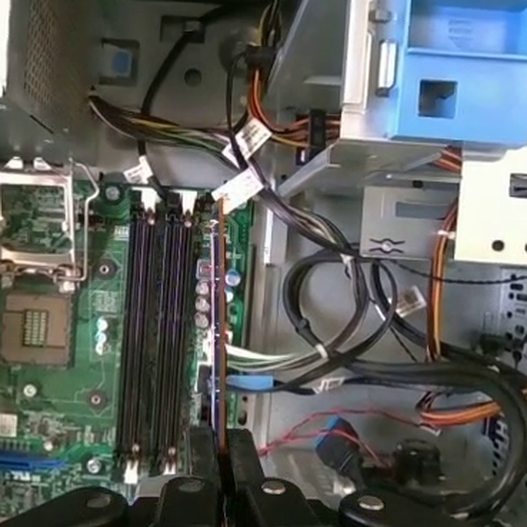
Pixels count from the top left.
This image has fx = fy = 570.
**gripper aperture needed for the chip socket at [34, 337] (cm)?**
4.0 centimeters.

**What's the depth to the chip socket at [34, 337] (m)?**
0.325 meters.

